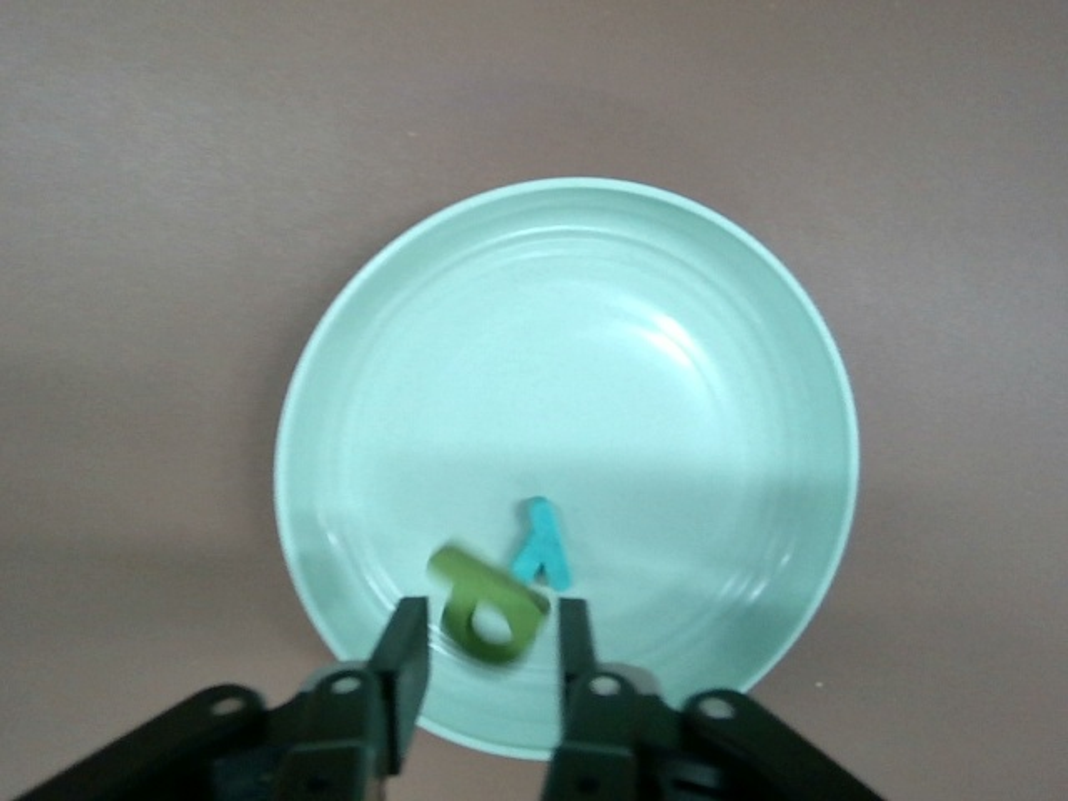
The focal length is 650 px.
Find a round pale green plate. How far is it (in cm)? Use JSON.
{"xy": [588, 342], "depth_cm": 23.0}
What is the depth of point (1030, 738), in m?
0.280
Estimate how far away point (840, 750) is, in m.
0.269
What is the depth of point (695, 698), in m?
0.113
